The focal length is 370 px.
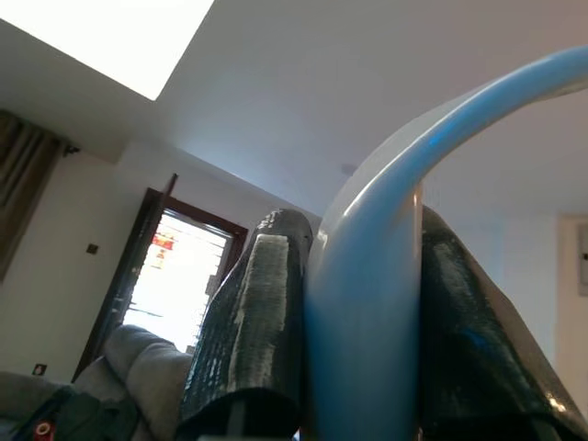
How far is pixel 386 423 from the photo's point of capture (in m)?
0.062

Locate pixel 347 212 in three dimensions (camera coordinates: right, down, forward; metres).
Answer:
(0.010, -0.001, 0.065)

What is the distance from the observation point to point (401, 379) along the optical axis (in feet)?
0.202

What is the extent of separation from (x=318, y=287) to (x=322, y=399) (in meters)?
0.019

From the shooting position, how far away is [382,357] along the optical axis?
0.200 ft

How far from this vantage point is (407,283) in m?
0.062

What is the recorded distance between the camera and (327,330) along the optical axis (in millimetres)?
63

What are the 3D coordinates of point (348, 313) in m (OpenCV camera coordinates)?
(0.009, 0.016, 0.062)

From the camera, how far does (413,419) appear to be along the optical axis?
0.062m

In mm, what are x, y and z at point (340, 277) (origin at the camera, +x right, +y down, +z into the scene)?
(8, 10, 63)

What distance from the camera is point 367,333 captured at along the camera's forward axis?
0.201 feet

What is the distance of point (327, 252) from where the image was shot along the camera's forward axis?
64 millimetres

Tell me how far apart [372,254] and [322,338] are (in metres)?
0.017

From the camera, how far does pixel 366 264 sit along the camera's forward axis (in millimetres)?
61
